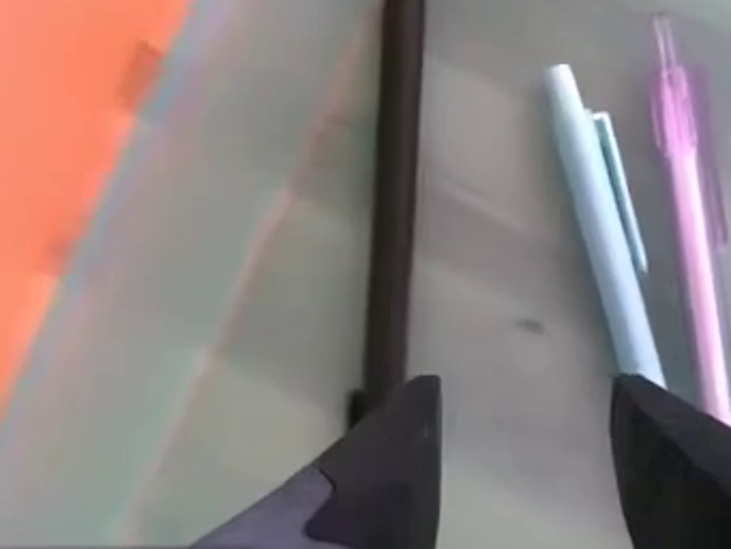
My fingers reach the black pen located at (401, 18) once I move 3 centimetres to the left, 6 centimetres up and 8 centimetres forward.
